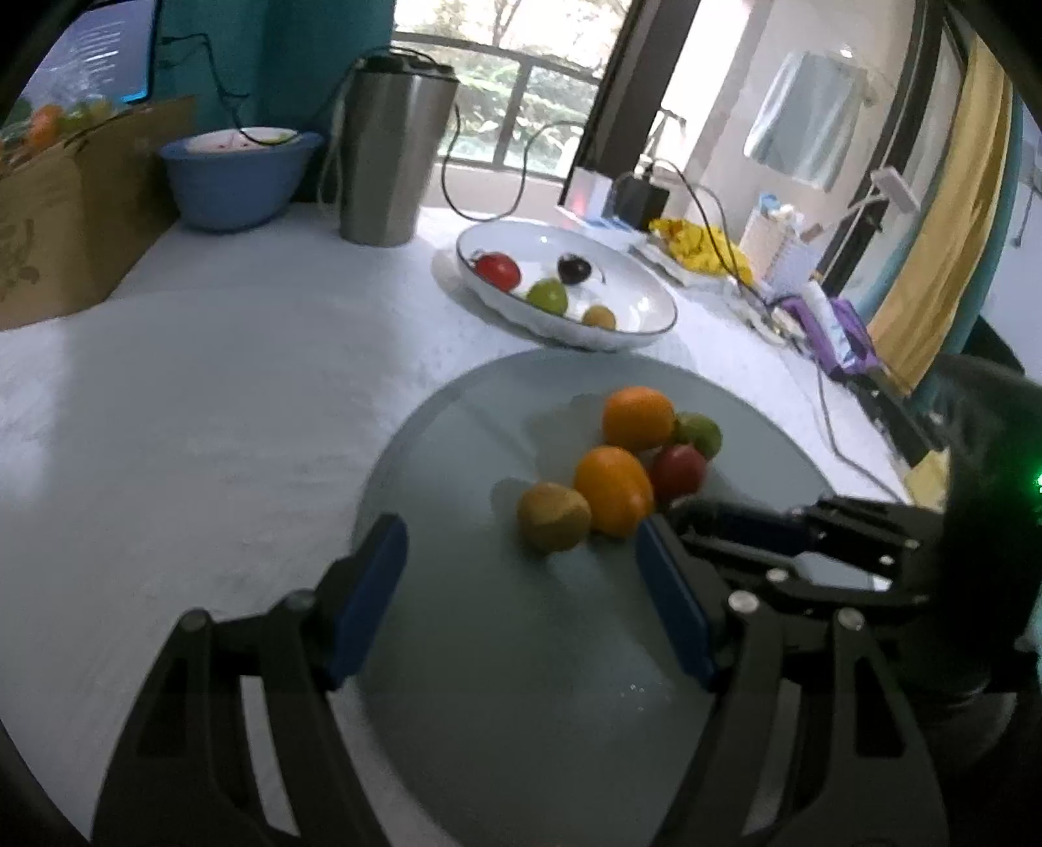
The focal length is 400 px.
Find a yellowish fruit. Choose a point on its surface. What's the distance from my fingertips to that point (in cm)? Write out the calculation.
Where the fingertips would meet: at (515, 524), depth ≈ 13.1 cm
Yellowish fruit: at (555, 516), depth ≈ 13.6 cm
Ahead = object depth − fingertip depth = 13.6 − 13.1 = 0.5 cm
Right of the fingertips ≈ 1.4 cm
Down from the fingertips ≈ -0.1 cm
Total distance = √(ahead² + right² + down²) = √(0.5² + 1.4² + (-0.1)²) = 1.5 cm
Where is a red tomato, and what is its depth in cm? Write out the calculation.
Pixel: (497, 269)
Edge pixels: (479, 257), (520, 283)
Span in pixels = √((520 − 479)² + (283 − 257)²) = 49 px
Real span ≈ 3.3 cm
Distance = focal length × real span / span in pixels = 400 × 3.3 / 49 = 26.9 cm
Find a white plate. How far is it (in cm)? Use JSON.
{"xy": [645, 310], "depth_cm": 31.0}
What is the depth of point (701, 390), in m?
0.27
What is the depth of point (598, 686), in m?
0.11
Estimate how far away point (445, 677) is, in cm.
10.6
